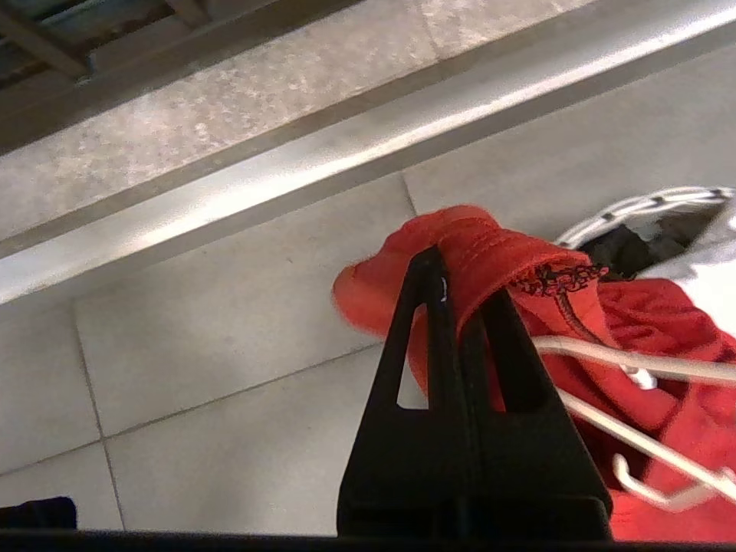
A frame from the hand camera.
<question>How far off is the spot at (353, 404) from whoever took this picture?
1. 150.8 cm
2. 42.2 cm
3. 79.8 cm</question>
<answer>3</answer>
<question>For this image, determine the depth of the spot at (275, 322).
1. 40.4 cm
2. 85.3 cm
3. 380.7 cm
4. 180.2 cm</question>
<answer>2</answer>
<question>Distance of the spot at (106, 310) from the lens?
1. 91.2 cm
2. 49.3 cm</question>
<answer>1</answer>
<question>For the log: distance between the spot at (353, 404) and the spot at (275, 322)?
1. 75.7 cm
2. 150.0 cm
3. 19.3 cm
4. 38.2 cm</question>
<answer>3</answer>
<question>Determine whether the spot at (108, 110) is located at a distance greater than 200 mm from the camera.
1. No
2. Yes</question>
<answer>2</answer>
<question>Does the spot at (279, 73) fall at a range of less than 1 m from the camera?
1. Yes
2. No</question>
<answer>1</answer>
